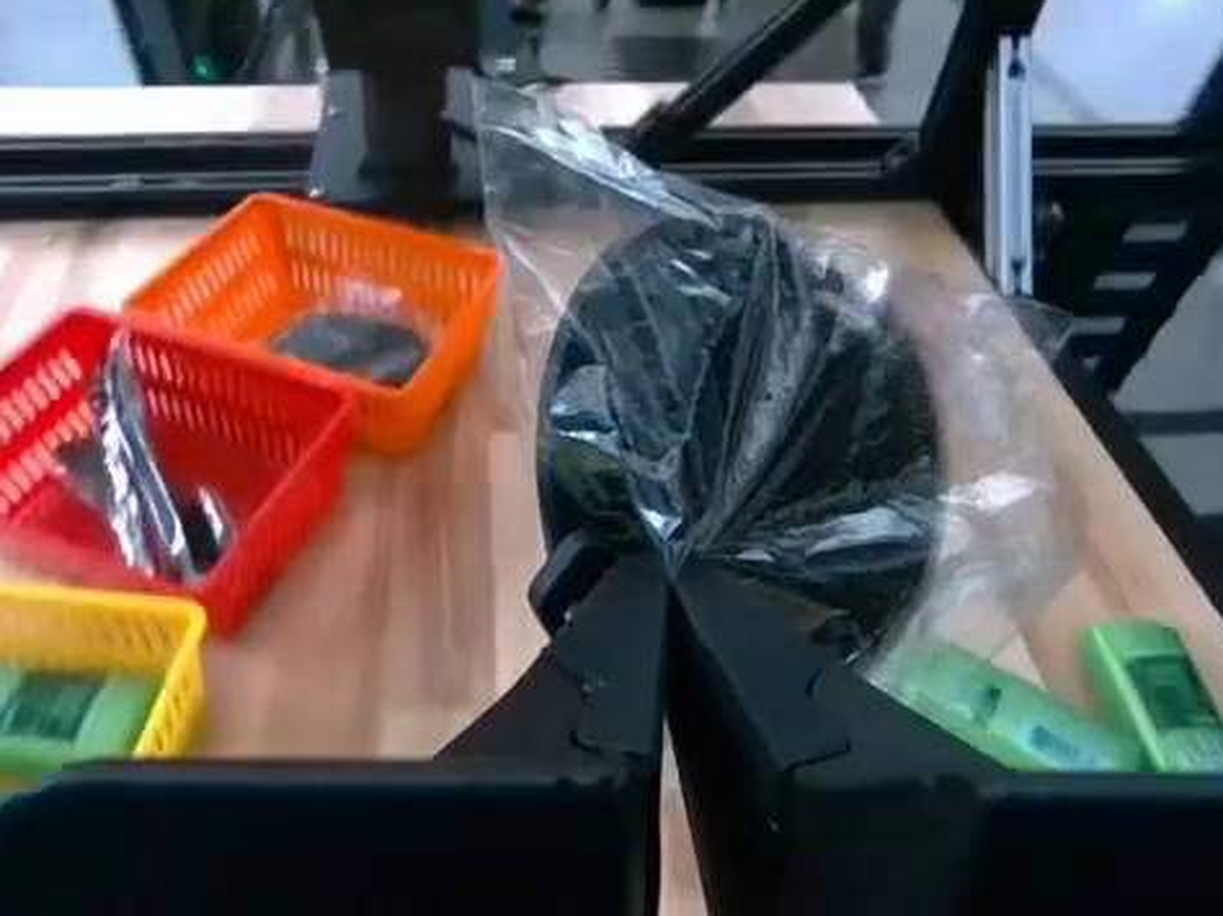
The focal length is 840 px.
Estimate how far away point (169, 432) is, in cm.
41.3
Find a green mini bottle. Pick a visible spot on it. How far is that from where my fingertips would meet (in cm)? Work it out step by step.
Where the fingertips would meet: pixel (659, 607), depth ≈ 11.0 cm
Green mini bottle: pixel (1154, 700), depth ≈ 31.6 cm
Ahead = object depth - fingertip depth = 31.6 - 11.0 = 20.6 cm
Right of the fingertips ≈ 20.9 cm
Down from the fingertips ≈ 7.2 cm
Total distance = √(ahead² + right² + down²) = √(20.6² + 20.9² + 7.2²) = 30.2 cm
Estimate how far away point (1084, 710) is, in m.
0.339
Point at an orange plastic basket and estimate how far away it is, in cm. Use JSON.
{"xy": [264, 269], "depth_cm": 46.9}
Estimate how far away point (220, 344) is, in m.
0.379
